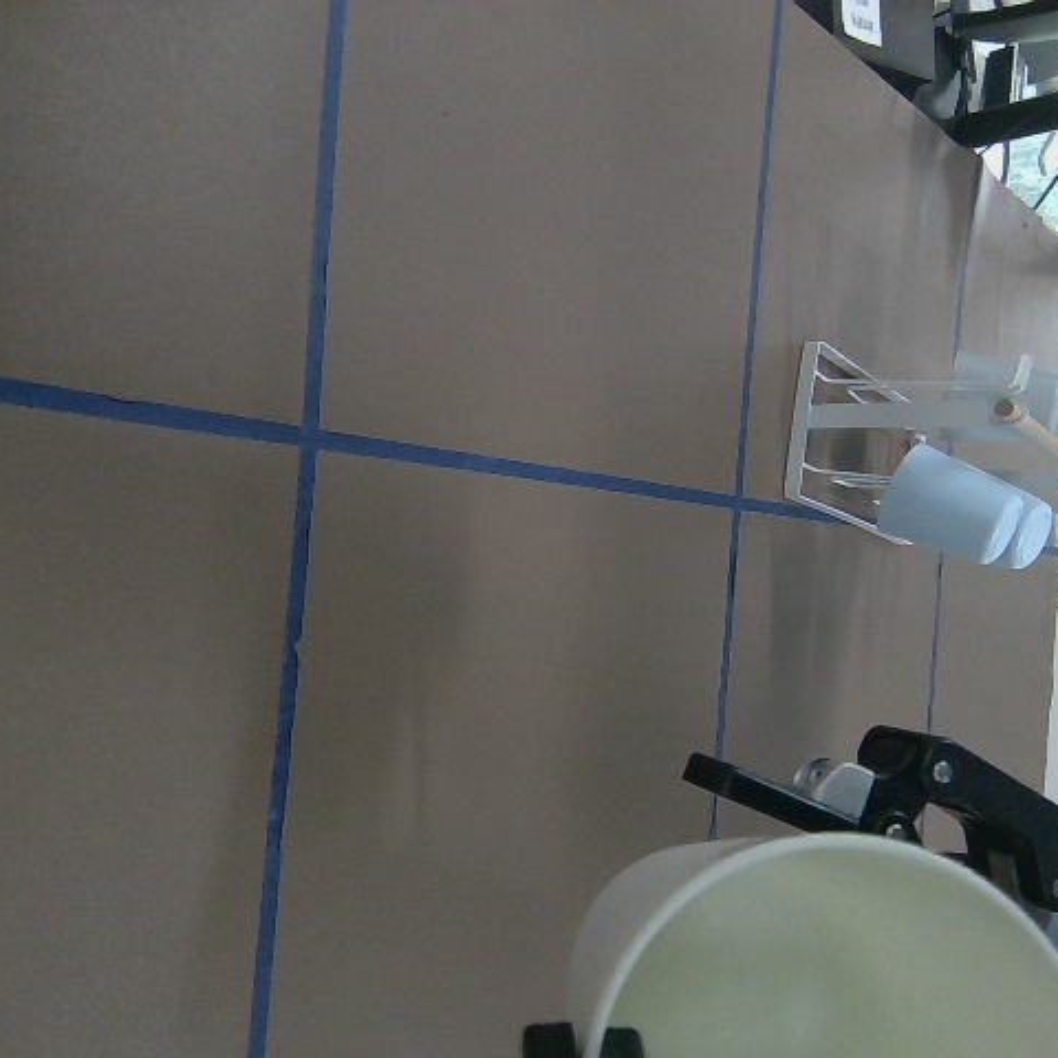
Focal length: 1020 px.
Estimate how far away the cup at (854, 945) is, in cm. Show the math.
Real size ≈ 11.2 cm
Endpoints: (576, 945), (1050, 945)
Apparent size = 1050 − 576 = 474 px
Depth = focal length × real size / apparent size = 1020 × 11.2 / 474 = 24.1 cm
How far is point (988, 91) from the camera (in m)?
1.292
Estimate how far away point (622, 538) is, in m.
0.685
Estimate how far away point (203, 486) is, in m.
0.464
